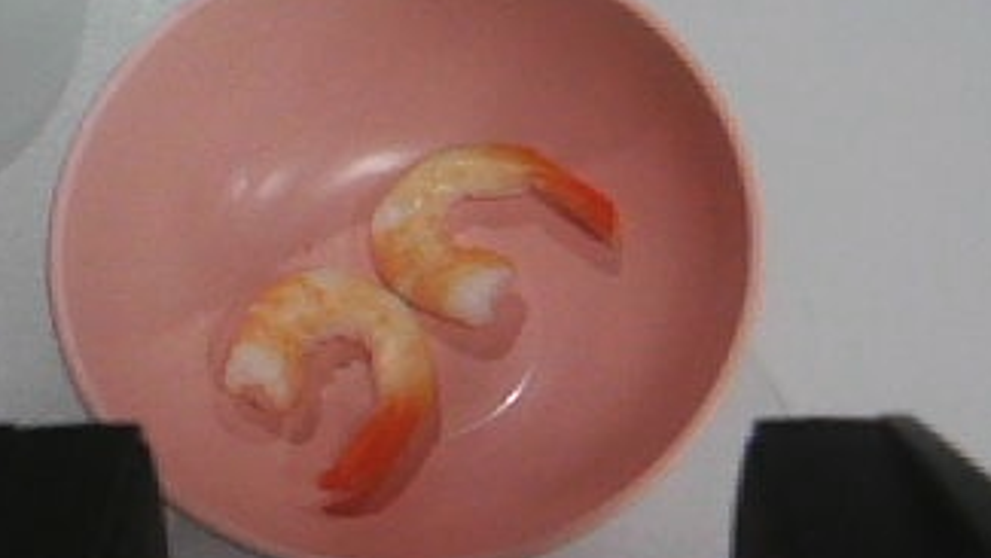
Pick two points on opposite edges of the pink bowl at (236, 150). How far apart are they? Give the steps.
Actual size ≈ 13.5 cm
Edge pixels: (172, 20), (642, 490)
Size in pixels = √((642 − 172)² + (490 − 20)²) = 665 px
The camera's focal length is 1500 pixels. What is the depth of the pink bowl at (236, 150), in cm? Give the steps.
Distance from the camera = focal length × actual size / size in pixels = 1500 × 13.5 / 665 = 30.5 cm
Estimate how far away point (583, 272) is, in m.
0.34
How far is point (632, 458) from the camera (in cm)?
28.4
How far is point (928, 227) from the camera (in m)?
0.35
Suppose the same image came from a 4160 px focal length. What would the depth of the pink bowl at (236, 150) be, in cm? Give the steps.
Distance from the camera = focal length × actual size / size in pixels = 4160 × 13.5 / 665 = 84.5 cm
